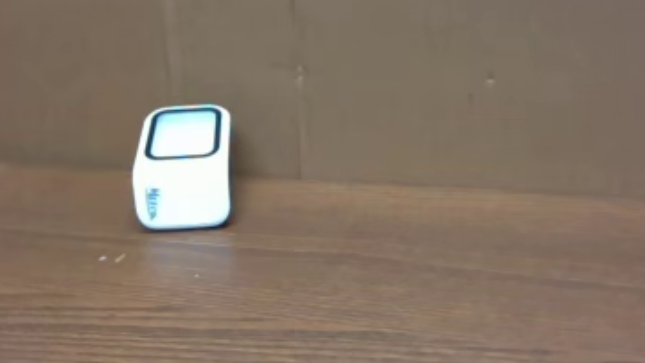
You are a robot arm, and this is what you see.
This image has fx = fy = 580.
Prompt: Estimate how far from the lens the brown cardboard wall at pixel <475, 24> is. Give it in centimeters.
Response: Somewhere near 56 centimeters.

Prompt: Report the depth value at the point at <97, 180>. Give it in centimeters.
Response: Roughly 67 centimeters.

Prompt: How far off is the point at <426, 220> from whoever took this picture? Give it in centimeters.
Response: 56 centimeters, roughly.

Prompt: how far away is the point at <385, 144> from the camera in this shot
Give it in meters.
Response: I'd estimate 0.63 meters.

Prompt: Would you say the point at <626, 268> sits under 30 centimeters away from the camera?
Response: No.

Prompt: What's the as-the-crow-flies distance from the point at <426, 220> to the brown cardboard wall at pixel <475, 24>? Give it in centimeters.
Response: ~19 centimeters

